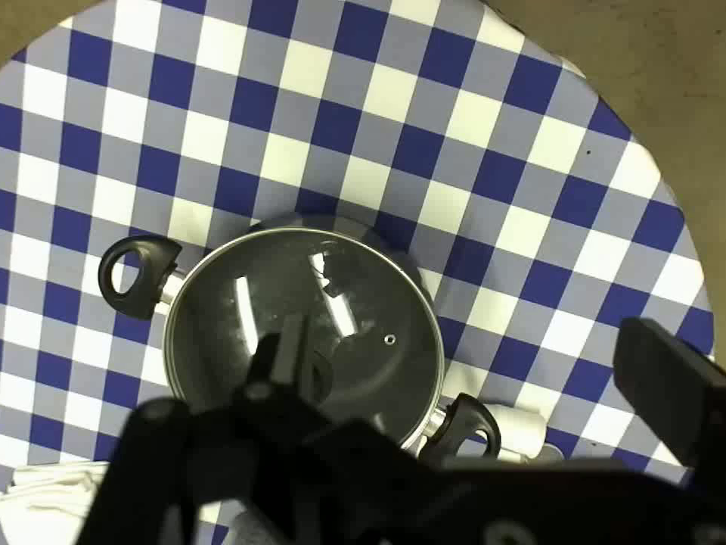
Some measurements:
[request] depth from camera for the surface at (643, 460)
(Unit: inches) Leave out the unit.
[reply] 23.9
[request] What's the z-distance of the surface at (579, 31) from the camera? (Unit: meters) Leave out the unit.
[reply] 1.083
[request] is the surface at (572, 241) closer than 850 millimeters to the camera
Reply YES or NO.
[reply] YES
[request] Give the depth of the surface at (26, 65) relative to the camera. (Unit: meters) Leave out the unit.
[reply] 0.531
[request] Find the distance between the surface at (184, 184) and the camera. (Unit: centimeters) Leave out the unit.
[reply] 55.5
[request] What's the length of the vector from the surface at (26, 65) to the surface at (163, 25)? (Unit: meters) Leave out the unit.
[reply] 0.145
